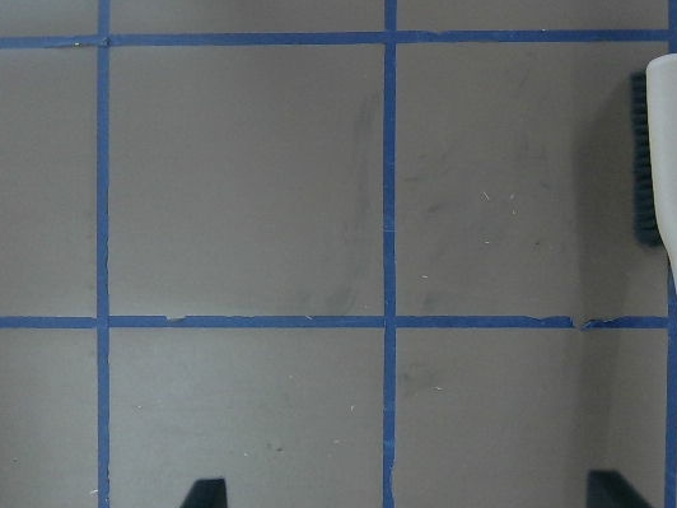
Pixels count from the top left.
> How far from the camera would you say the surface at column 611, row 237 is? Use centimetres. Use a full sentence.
The z-distance from the camera to the surface at column 611, row 237 is 48.7 centimetres.
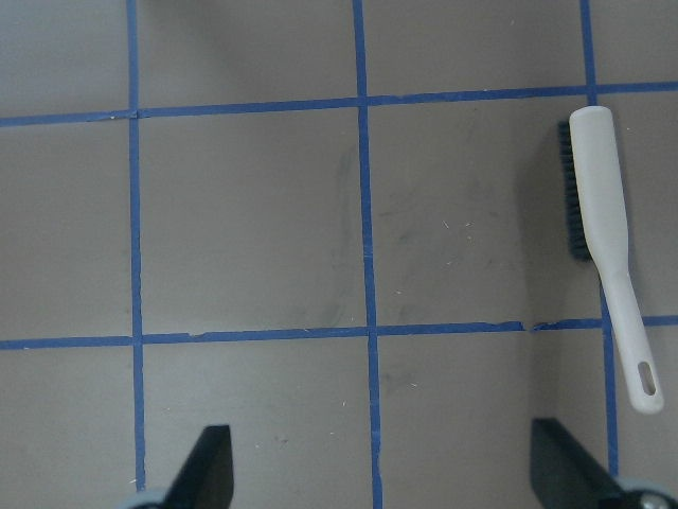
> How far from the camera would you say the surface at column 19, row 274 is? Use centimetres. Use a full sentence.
The z-distance from the camera to the surface at column 19, row 274 is 51.9 centimetres.
